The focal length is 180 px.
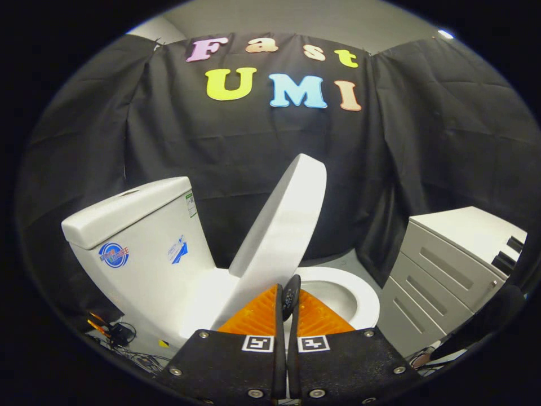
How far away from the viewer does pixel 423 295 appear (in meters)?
0.28

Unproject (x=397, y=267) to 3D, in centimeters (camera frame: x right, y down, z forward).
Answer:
(37.3, 21.9, 42.1)

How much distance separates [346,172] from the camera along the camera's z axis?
1.04 meters

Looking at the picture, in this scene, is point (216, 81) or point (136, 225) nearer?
point (136, 225)

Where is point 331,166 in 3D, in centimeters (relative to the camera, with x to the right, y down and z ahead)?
(35.2, -24.7, 101.8)

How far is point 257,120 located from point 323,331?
105.4cm

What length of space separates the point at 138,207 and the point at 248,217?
0.81 m

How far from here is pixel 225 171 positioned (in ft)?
3.17

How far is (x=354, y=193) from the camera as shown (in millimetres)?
1071

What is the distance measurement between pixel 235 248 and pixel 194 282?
72.8 centimetres

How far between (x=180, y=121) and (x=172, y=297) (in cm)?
101.9

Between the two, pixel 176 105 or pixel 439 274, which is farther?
pixel 176 105

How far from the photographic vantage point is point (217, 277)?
43.1 cm

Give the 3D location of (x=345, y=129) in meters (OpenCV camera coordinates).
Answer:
(0.449, -0.524, 0.988)

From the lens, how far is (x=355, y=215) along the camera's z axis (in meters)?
1.10

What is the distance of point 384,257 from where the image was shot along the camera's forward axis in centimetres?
97.7

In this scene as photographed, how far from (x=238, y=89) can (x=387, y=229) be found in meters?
1.34

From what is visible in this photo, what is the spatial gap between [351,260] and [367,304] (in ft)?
2.83

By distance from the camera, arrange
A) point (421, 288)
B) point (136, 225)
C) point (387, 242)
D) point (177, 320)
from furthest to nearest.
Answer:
1. point (387, 242)
2. point (421, 288)
3. point (177, 320)
4. point (136, 225)

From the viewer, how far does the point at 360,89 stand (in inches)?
37.91

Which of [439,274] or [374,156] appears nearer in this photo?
[439,274]

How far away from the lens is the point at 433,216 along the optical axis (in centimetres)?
38.1

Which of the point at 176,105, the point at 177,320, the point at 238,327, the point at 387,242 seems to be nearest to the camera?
the point at 238,327
